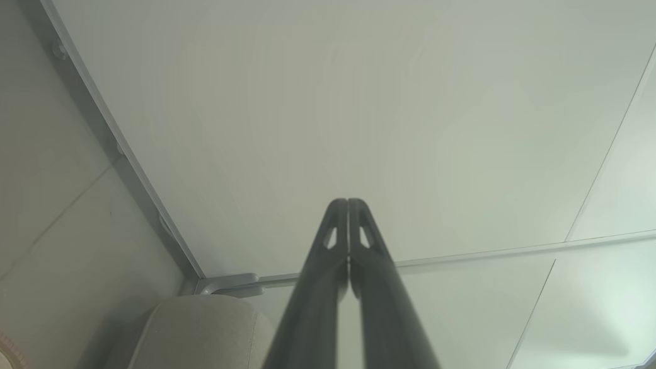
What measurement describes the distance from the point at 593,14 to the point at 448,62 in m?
0.25

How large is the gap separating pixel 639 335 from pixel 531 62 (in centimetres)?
120.6

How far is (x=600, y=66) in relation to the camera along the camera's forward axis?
498 millimetres

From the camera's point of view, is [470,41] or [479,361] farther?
[479,361]

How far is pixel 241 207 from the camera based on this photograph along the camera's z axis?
0.79 metres

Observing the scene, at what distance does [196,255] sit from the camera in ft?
3.01

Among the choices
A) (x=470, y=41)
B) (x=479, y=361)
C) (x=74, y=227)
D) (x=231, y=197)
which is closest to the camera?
(x=470, y=41)

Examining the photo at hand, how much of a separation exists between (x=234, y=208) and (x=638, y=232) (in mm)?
1066

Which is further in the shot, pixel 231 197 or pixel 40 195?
pixel 231 197

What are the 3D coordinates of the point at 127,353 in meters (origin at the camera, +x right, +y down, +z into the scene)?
(-0.355, 0.300, 0.579)

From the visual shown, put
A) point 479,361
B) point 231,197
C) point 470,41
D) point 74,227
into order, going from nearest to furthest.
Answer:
1. point 470,41
2. point 74,227
3. point 231,197
4. point 479,361

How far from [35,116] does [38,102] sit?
0.084 feet

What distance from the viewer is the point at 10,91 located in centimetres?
48.6

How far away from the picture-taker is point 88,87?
597 millimetres

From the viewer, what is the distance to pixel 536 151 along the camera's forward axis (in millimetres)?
626

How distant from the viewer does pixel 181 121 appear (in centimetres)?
64.0

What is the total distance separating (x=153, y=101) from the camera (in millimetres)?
612

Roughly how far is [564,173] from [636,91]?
0.21 metres

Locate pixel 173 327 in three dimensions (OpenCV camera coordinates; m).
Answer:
(-0.286, 0.264, 0.606)

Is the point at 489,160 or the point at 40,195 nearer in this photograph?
the point at 40,195

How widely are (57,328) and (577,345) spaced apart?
59.85 inches

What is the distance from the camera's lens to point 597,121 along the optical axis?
56.9cm

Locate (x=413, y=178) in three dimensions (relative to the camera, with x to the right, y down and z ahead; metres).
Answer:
(0.196, -0.013, 0.700)
